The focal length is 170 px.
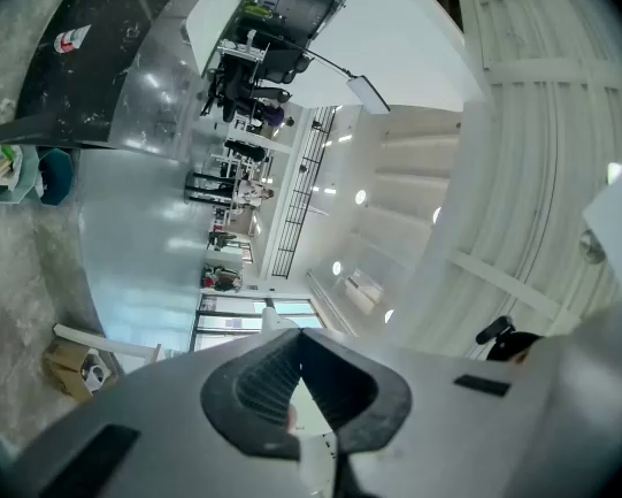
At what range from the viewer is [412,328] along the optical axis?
1.655m

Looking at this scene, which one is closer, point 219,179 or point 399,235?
point 219,179

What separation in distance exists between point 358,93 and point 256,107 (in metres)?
1.338

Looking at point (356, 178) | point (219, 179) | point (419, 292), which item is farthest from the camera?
point (356, 178)

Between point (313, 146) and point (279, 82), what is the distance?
3.992 meters

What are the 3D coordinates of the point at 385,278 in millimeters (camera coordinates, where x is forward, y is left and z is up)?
(5436, -2435, -979)

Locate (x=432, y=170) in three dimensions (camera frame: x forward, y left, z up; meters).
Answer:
(4.424, -3.715, 2.320)

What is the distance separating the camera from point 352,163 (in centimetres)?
596.6

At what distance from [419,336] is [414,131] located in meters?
6.195

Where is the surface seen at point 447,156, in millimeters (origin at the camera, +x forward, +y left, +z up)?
(3971, -4000, 2605)

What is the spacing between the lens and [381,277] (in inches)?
219.70

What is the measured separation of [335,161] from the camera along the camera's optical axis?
20.263ft

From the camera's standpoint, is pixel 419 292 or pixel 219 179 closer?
pixel 419 292

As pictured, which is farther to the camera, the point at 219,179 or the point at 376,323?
the point at 376,323

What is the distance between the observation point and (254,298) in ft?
20.735

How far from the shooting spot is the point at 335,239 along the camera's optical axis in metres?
7.177

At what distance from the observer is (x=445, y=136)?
3880 mm

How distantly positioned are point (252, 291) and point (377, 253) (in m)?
4.816

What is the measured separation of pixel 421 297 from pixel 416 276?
217 millimetres

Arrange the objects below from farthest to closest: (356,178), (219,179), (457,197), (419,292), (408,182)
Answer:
(356,178)
(408,182)
(219,179)
(419,292)
(457,197)

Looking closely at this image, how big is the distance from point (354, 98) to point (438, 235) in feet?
10.695

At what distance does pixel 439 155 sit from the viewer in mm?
4186

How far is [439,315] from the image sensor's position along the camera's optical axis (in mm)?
1485
